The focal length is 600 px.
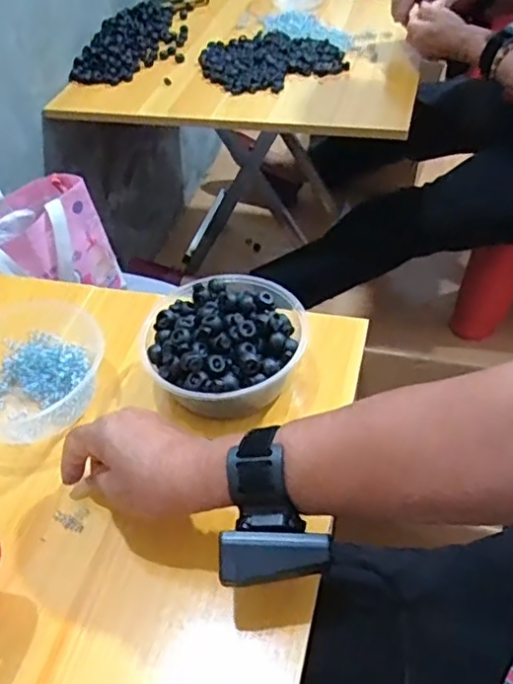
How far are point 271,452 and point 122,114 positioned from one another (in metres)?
0.724

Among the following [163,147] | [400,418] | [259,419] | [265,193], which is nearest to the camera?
[400,418]

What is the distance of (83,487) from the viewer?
1.533ft

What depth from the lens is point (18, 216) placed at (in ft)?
2.690

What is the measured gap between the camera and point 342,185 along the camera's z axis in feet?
4.749

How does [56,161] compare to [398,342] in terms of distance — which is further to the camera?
[398,342]

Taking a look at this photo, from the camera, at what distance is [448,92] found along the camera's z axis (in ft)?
3.746

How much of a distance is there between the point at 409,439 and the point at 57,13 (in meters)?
0.961

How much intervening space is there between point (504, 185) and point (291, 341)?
63.6 cm

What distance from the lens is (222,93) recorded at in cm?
96.9

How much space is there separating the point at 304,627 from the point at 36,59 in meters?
0.919

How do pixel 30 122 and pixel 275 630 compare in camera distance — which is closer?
pixel 275 630

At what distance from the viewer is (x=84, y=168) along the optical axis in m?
1.133

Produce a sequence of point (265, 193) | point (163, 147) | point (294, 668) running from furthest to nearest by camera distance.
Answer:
point (163, 147)
point (265, 193)
point (294, 668)

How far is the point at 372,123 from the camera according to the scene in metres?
1.022

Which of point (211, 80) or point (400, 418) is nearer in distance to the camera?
point (400, 418)

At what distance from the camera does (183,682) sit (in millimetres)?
381

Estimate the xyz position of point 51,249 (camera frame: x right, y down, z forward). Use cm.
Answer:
(-27.4, -12.4, 78.8)

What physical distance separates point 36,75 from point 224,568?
872 millimetres

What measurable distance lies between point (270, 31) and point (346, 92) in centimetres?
22.6

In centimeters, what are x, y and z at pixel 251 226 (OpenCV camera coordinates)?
(-1.5, -29.8, 154.7)

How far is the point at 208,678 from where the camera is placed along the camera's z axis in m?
0.382

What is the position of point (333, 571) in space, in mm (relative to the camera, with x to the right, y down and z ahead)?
(53, 157, 410)
